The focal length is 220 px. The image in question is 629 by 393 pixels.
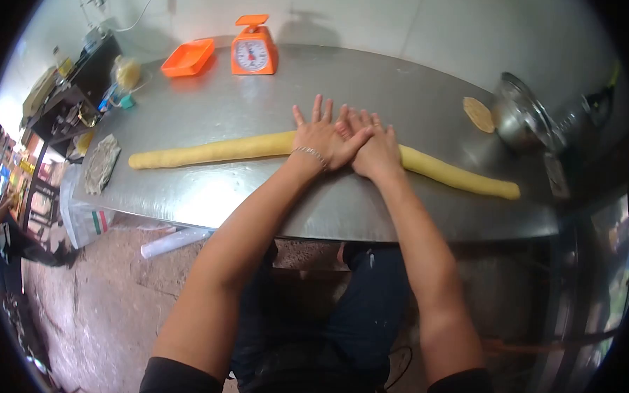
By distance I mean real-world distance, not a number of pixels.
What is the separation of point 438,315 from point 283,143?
1.347 ft

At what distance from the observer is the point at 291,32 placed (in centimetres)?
51.6

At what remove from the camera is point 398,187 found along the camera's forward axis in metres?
0.353

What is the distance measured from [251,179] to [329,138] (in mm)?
167

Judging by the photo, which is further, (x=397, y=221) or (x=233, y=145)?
(x=233, y=145)

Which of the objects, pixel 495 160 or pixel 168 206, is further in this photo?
pixel 495 160

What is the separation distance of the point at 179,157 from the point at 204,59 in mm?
355

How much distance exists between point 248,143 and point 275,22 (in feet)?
1.422

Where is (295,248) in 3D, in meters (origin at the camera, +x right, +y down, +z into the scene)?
(-0.101, 0.276, 1.126)

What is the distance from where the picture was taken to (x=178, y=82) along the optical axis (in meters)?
0.504

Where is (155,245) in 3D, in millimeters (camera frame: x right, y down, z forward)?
(-917, 290, 975)

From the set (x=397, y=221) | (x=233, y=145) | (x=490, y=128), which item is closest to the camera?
(x=397, y=221)

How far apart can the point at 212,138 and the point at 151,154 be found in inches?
6.08

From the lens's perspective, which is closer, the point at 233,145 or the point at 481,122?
the point at 233,145

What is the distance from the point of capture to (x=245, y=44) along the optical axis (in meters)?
0.433

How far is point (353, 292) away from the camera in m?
0.479

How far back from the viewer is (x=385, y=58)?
23.07 inches

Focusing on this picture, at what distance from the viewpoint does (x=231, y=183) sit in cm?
40.1

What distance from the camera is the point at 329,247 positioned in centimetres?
115.3

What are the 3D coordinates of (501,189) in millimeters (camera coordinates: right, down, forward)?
(491, -16, 407)

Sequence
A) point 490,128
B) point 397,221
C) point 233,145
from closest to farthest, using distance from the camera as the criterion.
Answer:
point 397,221, point 233,145, point 490,128

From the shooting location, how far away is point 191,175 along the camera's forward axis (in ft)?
1.333

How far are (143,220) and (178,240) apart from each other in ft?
0.835
